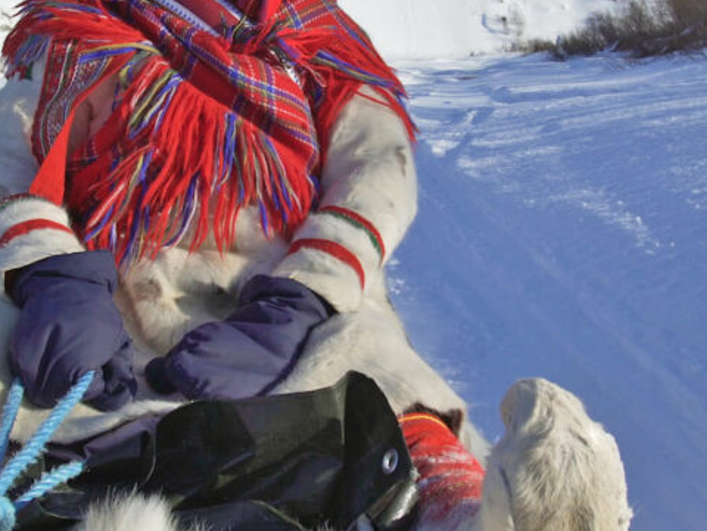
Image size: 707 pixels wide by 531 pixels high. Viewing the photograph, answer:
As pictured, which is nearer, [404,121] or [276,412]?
[276,412]

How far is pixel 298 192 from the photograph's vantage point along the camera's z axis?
7.43ft

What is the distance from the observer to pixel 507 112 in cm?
979

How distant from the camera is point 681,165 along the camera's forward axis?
503cm

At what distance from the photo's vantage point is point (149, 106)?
2.20m

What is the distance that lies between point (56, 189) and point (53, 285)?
1.31 ft

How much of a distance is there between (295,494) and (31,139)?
51.5 inches

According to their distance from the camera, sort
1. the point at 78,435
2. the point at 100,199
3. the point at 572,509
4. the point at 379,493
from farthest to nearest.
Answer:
the point at 100,199, the point at 78,435, the point at 379,493, the point at 572,509

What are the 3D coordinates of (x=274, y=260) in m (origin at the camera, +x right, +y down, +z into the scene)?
(-0.19, -0.01, 2.19)

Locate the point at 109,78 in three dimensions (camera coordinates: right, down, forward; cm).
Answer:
(-60, -46, 223)

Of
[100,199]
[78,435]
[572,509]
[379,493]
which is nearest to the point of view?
[572,509]

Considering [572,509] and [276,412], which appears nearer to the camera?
[572,509]

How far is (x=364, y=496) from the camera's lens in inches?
54.0

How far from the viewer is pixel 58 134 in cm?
221

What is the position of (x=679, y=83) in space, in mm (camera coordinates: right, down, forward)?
(3126, -1759, 8961)

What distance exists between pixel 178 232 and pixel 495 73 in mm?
17101

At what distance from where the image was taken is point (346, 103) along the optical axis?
2.43 m

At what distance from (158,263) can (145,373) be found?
13.4 inches

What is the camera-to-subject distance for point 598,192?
16.4ft

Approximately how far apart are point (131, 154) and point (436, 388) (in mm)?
922

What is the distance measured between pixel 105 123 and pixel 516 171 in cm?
427

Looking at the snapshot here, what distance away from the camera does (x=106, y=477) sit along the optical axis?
4.76 feet

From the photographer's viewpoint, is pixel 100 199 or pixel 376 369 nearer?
pixel 376 369
